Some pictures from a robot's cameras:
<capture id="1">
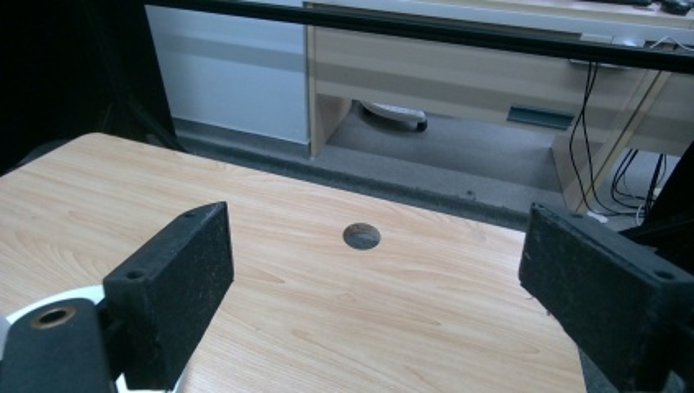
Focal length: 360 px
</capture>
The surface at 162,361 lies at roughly 7 cm from the camera.
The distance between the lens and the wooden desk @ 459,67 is 126 cm.
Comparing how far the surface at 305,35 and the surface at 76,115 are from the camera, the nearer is the surface at 305,35.
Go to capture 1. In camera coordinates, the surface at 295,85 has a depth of 148 cm.
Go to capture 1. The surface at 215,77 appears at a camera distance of 158 cm.
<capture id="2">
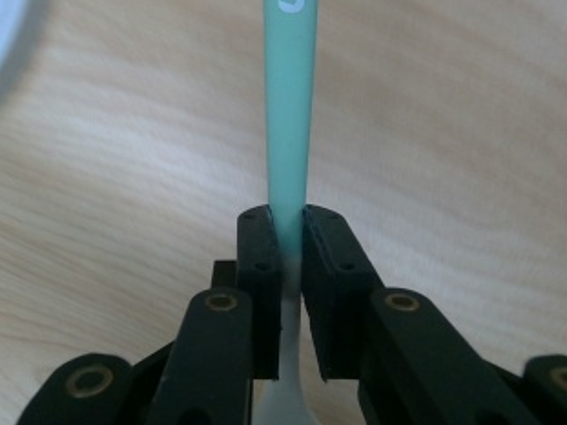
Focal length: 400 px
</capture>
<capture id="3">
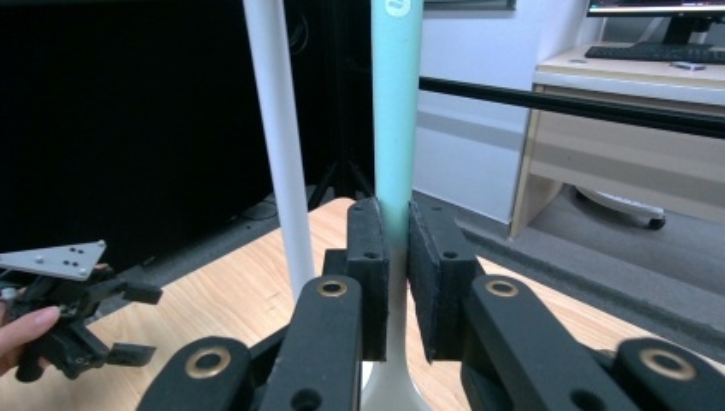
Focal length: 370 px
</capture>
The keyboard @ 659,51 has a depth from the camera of 123 cm.
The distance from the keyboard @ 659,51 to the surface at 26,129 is 202 cm.
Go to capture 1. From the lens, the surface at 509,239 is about 47 cm away.
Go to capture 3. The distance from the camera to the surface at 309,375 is 5 cm.
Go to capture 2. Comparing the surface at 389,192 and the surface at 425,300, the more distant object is the surface at 389,192.
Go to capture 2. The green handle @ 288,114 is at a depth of 9 cm.
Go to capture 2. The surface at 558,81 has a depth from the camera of 18 cm.
